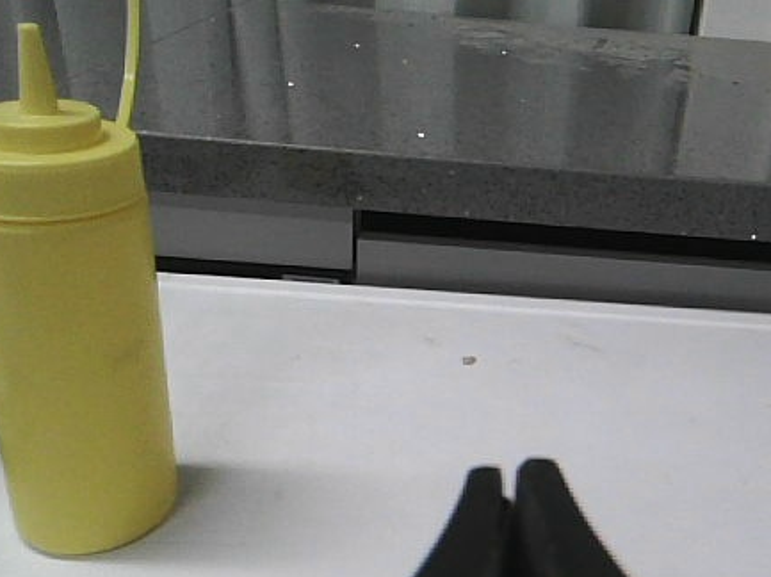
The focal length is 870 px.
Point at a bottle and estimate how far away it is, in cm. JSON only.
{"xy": [47, 178], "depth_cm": 28.3}
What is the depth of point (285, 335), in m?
0.528
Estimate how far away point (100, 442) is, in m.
0.328
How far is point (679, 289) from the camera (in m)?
0.612
